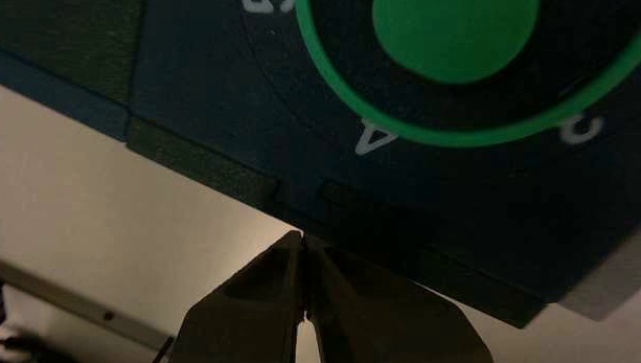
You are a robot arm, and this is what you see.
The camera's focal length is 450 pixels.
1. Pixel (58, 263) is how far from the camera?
27.3 cm, roughly.
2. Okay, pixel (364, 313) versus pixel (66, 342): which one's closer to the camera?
That's pixel (364, 313).
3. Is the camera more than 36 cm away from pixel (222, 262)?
no
